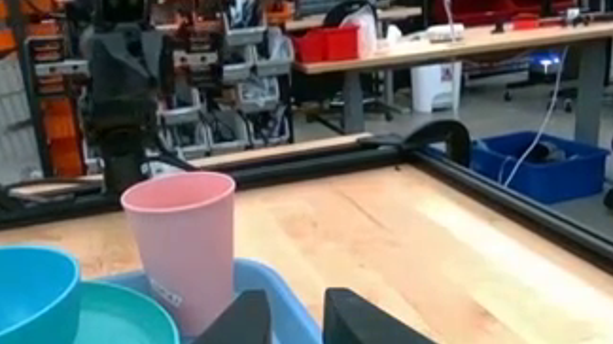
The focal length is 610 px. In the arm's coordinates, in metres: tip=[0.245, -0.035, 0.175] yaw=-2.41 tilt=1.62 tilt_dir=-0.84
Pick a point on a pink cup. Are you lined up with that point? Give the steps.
Pink cup: pixel (169, 231)
Spot straight below the gripper: below the picture
Error right in the picture: about -0.067 m
Error up in the picture: about 0.299 m
Picture right, in the arm's axes = (cos(yaw), sin(yaw)) = (cos(-2.41), sin(-2.41)) = (-0.744, -0.668)
Picture up, in the arm's axes = (-sin(yaw), cos(yaw)) = (0.668, -0.744)
Move = error right * picture right + error up * picture up = -0.067 * (-0.744, -0.668) + 0.299 * (0.668, -0.744) = (0.250, -0.178) m
Target = tip + move = (0.245, -0.035) + (0.250, -0.178) = (0.495, -0.213) m
Distance to move = sqrt(0.250^2 + (-0.178)^2) = 0.307 m
Lined up (within 0.02 m)? 0.307 >= 0.02, so no
